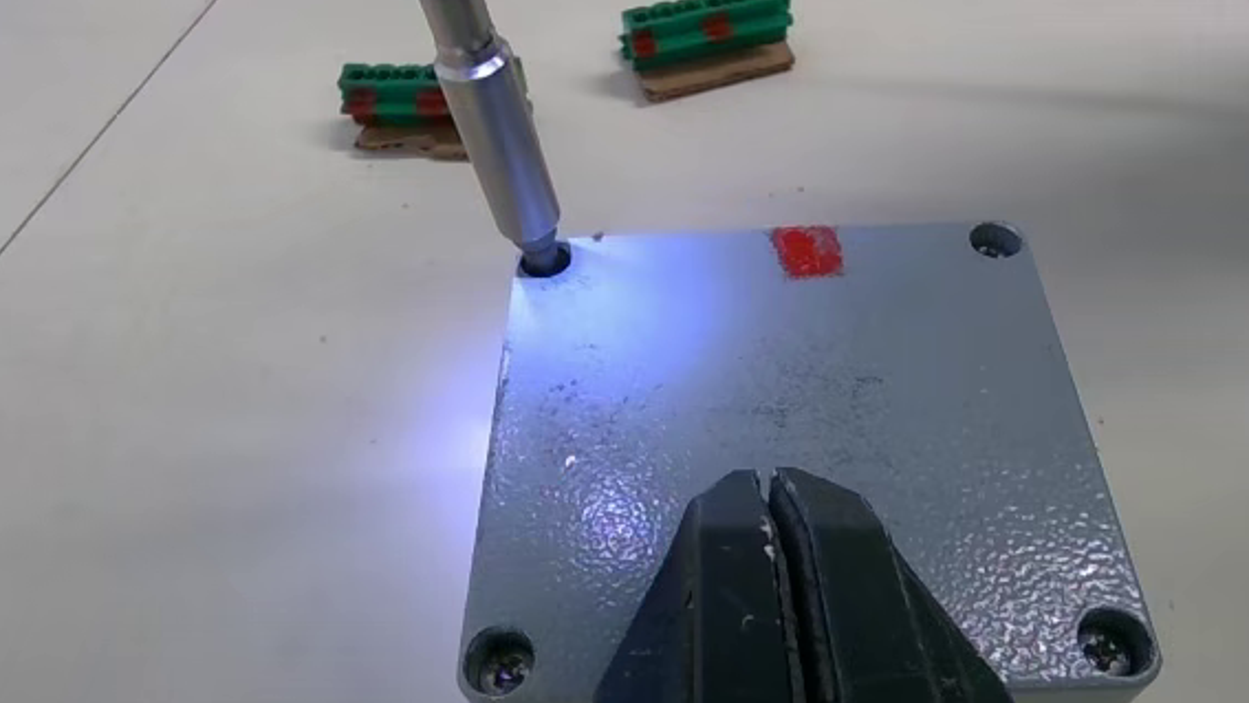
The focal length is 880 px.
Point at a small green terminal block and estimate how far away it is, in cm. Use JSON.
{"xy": [717, 23], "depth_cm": 22.3}
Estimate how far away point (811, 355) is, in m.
0.115
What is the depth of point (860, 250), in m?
0.126
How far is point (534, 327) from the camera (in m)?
0.119
